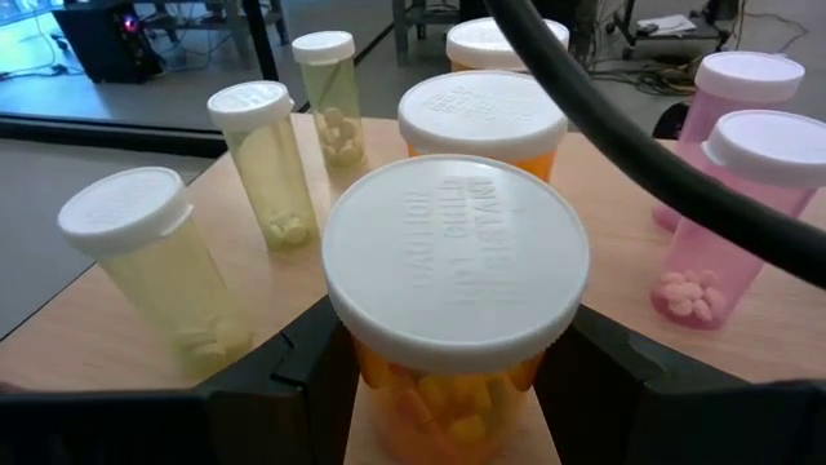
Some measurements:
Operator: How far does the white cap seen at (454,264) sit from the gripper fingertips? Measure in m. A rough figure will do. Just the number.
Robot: 0.05
